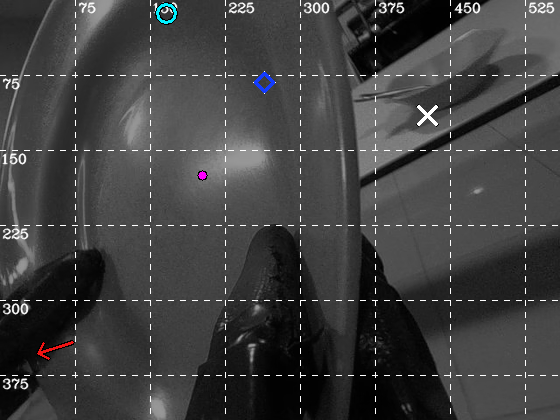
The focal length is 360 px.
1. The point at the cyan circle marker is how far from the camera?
Approximately 13.2 centimetres.
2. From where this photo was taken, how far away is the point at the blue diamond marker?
Approximately 10.0 centimetres.
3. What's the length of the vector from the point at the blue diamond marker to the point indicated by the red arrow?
My estimate is 16.4 centimetres.
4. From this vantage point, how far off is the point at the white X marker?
It's 55.6 centimetres away.
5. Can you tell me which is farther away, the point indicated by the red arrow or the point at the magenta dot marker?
The point indicated by the red arrow is more distant.
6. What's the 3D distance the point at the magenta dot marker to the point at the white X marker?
52.1 centimetres
